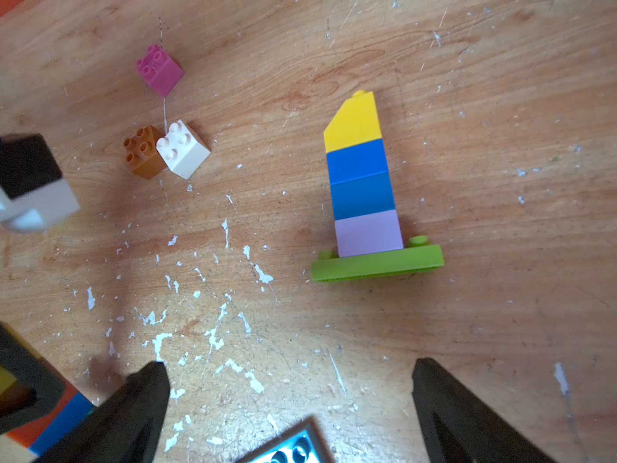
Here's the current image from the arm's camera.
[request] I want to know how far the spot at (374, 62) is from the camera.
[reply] 193 mm
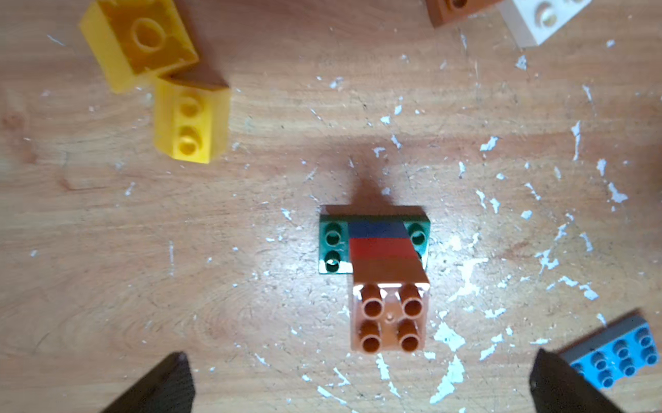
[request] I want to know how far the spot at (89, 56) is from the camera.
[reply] 177 mm
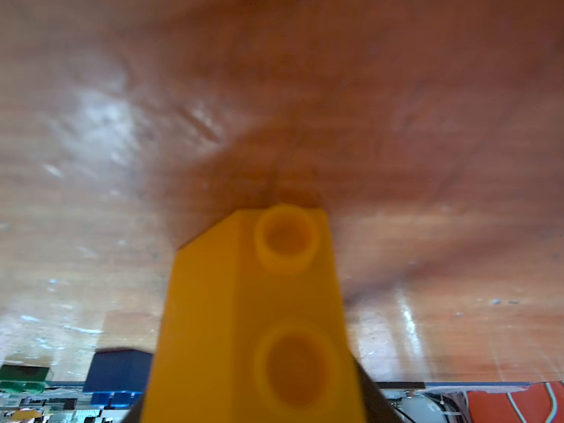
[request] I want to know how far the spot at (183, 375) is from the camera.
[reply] 43 mm
